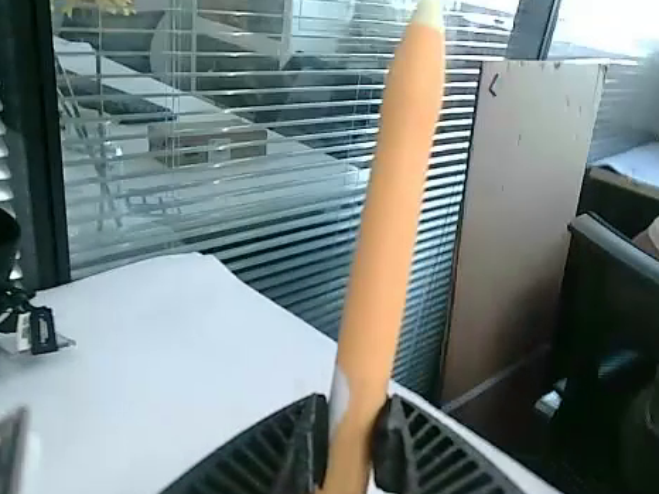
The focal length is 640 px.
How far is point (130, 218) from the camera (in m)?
0.774
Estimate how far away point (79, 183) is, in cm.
70.9
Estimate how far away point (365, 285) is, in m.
0.138
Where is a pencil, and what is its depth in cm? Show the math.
Position in the image: (381, 254)
Endpoints: (343, 321), (399, 332)
Size in pixels = sqrt((399 - 343)^2 + (332 - 321)^2) = 57 px
Real size ≈ 1.3 cm
Depth = focal length * real size / size in pixels = 640 * 1.3 / 57 = 14.6 cm
